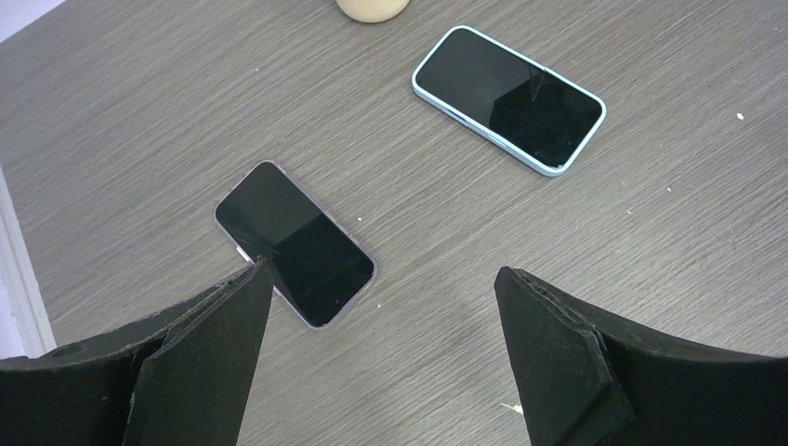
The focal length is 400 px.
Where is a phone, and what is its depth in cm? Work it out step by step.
Location: (502, 93)
Opposite edges: (431, 51), (585, 145)
Span in the image = sqrt((585 - 431)^2 + (145 - 51)^2) = 180 px
Actual span ≈ 15.1 cm
Distance = focal length * actual span / span in the image = 400 * 15.1 / 180 = 33.6 cm
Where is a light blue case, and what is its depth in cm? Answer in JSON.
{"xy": [548, 171], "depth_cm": 31.0}
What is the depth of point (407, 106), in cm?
35.4
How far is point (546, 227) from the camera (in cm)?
31.1
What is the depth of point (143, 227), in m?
0.37
